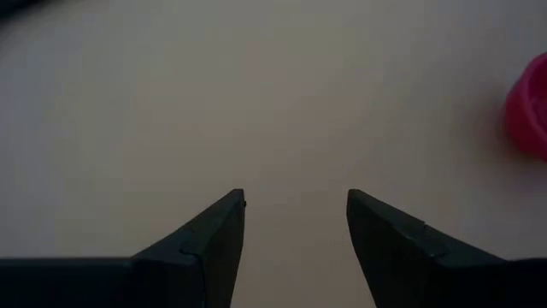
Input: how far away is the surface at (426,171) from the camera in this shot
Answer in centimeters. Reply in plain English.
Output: Around 26.5 centimetres.
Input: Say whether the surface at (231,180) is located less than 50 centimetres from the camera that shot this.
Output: yep
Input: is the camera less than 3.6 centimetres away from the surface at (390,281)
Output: nope
